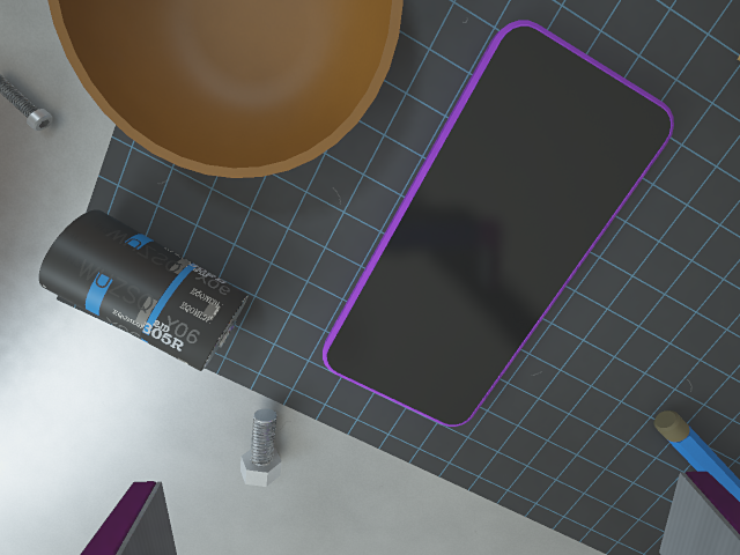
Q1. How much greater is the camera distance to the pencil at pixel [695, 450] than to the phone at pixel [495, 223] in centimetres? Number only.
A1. 2.7

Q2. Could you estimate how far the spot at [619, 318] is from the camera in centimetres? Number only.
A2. 18.6

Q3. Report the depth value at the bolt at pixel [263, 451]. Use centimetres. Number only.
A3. 19.7

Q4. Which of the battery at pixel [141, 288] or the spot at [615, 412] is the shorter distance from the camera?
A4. battery at pixel [141, 288]

